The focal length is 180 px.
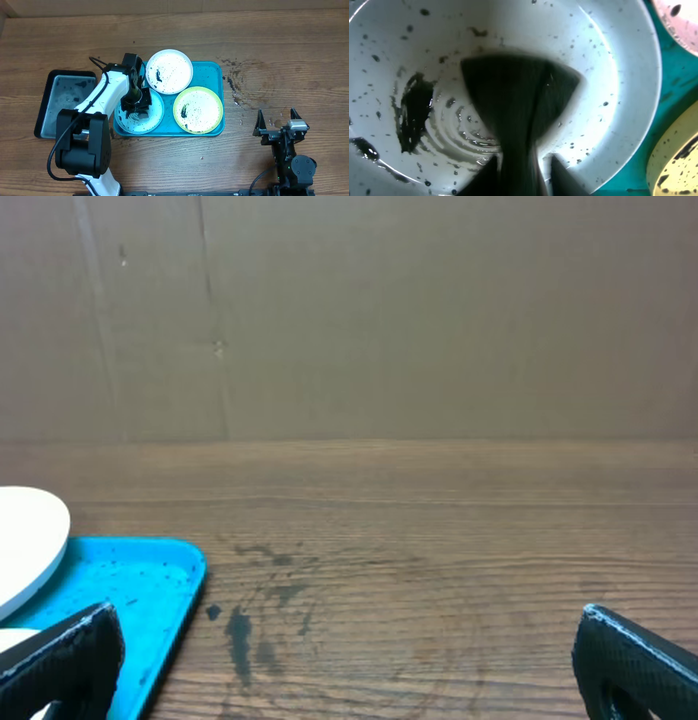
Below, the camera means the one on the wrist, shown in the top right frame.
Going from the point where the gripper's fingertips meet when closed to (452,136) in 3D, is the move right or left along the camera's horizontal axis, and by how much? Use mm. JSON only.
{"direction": "left", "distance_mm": 45}

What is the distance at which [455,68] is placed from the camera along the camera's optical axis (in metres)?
0.092

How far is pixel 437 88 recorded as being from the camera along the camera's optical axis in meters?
0.096

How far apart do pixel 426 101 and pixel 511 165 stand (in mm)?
59

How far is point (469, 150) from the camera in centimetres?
12.2

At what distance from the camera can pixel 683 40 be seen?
9.5 cm

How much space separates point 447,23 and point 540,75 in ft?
0.165

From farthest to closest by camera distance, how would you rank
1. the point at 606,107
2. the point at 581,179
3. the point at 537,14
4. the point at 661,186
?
1. the point at 661,186
2. the point at 581,179
3. the point at 606,107
4. the point at 537,14

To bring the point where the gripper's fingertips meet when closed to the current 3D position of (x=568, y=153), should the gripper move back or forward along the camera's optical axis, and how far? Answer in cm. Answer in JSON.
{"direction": "forward", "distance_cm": 4.1}

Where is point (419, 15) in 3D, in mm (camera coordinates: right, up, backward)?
(-46, 37, -78)

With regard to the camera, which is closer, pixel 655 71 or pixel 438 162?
pixel 655 71

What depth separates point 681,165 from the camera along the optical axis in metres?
0.165

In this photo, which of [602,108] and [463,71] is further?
[602,108]

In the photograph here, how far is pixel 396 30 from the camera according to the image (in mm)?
80

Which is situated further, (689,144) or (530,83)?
(689,144)

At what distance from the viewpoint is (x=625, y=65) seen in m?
0.097

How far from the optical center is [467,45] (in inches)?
3.42

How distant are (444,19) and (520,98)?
0.166 feet

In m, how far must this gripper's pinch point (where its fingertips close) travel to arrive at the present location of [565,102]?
0.042

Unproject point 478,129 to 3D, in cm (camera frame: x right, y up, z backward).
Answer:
(-3.0, -2.0, -11.4)

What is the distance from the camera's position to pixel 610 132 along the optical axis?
0.407 ft

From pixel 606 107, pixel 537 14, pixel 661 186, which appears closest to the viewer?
pixel 537 14

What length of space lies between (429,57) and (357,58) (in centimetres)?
3.3

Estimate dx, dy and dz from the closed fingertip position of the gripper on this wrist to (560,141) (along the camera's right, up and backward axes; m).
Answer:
(0.027, 0.002, -0.033)

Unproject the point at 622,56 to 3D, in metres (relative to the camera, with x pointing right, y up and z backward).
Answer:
(0.053, 0.023, -0.094)
